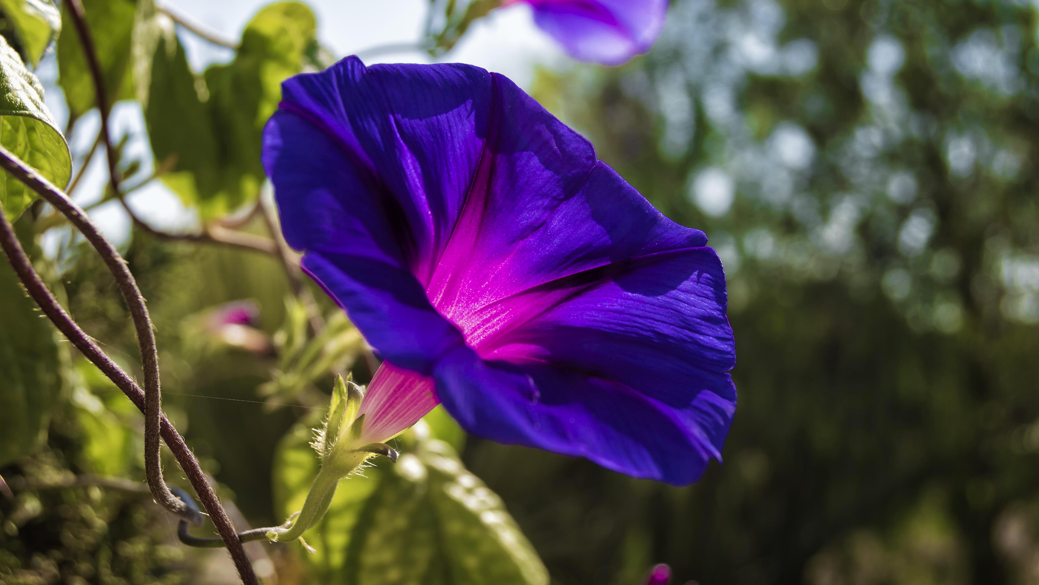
### Find the depth of the green stem at 310,507. No need to be exact. Use a full sentence.
Looking through the camera, the green stem at 310,507 is about 5 inches away.

